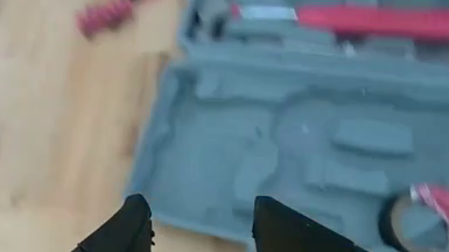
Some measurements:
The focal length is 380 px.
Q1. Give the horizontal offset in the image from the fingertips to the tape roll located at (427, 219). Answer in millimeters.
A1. 142 mm right.

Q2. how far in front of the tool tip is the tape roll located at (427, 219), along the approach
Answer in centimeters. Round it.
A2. 10 cm.

